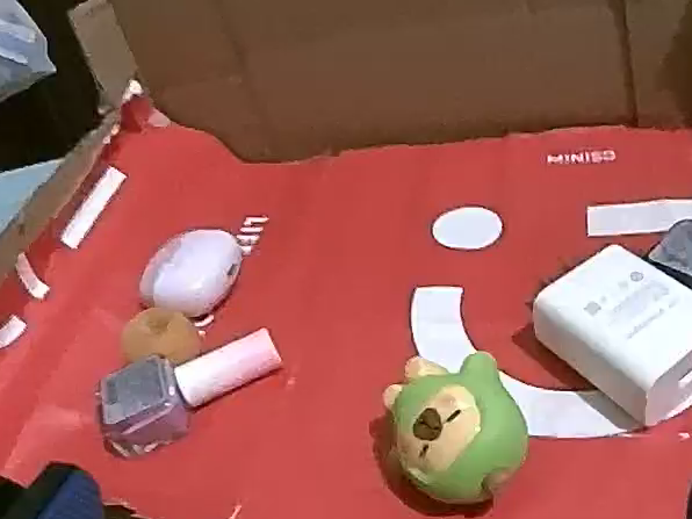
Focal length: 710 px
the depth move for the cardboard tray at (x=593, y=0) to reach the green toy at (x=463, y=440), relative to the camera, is closer
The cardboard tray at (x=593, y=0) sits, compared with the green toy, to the right in the photo.
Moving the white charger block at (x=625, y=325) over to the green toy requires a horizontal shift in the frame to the left.
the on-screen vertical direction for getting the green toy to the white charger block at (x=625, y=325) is up
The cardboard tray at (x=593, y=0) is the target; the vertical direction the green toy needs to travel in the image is up.
